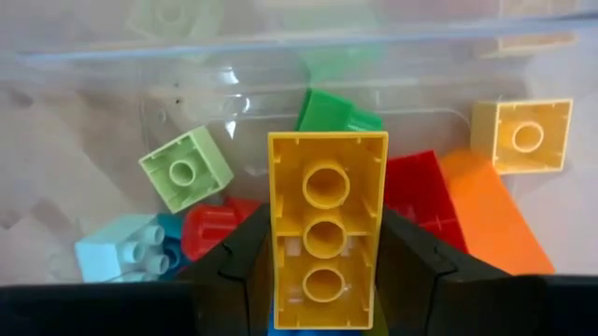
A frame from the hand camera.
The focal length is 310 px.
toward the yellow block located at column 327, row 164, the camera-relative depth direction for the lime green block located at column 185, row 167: closer
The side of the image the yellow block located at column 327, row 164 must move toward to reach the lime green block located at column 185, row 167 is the left.
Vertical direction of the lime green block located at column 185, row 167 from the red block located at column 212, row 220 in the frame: up
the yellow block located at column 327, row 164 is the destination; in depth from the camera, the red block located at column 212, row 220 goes closer
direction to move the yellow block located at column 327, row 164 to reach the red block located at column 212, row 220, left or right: left
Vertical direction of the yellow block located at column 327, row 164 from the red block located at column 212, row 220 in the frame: up
